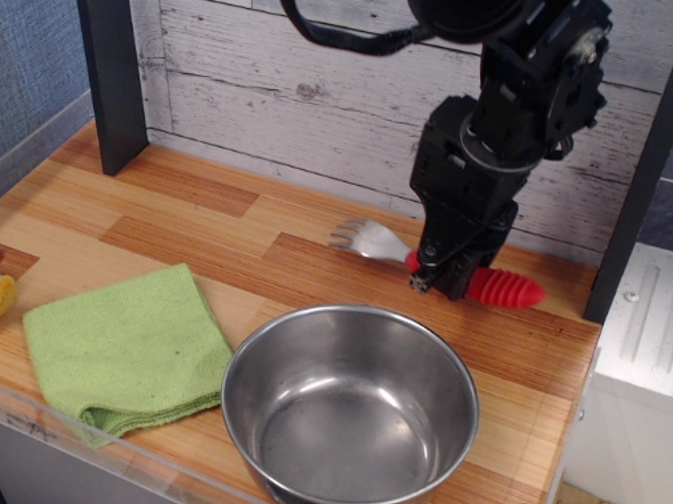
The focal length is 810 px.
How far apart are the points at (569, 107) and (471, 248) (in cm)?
9.4
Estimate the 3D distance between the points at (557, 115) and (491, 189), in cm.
5.5
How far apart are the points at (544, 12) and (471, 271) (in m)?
0.164
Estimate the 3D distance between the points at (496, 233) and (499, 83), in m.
0.114
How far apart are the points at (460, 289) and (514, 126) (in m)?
0.110
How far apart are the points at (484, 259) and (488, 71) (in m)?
0.139
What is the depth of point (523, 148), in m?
0.363
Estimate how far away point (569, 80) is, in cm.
32.1
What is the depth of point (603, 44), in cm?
31.6
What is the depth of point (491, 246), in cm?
45.4
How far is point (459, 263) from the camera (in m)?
0.420
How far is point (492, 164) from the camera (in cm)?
36.8
